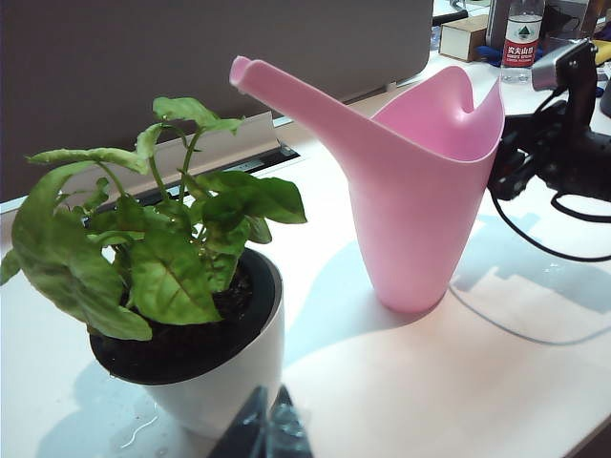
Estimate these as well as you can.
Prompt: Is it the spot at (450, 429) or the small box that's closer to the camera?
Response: spot at (450, 429)

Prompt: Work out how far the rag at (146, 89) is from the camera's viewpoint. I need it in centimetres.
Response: Not in view.

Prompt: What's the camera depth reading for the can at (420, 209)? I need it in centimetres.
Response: 34

